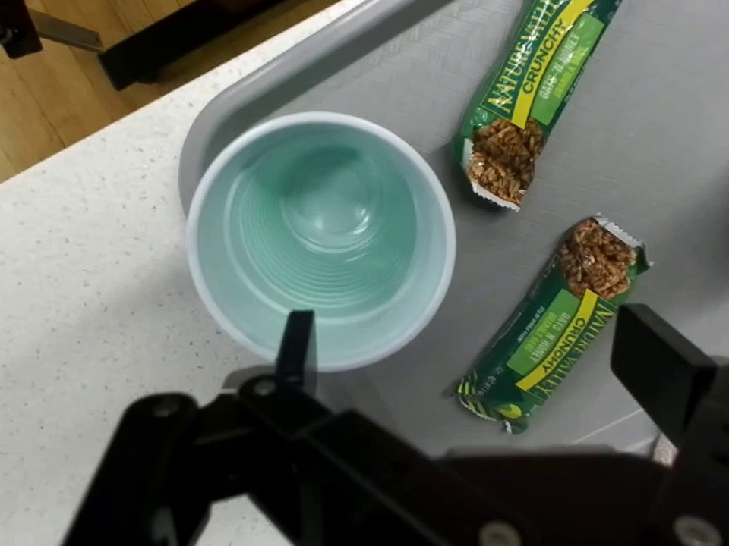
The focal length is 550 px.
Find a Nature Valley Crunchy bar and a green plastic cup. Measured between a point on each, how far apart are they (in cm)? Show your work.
Nature Valley Crunchy bar: pixel (573, 300), depth ≈ 29.6 cm
Green plastic cup: pixel (320, 221), depth ≈ 30.0 cm
Gap in the image plane ≈ 14.2 cm
Depth gap = 30.0 - 29.6 = 0.4 cm
Total distance = sqrt(gap in the image plane^2 + depth gap^2) = sqrt(14.2^2 + 0.4^2) = 14.2 cm
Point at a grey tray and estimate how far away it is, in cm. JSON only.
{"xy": [705, 69], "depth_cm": 28.8}
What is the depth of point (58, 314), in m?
0.327
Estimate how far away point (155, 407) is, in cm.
10.6
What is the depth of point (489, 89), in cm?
26.7
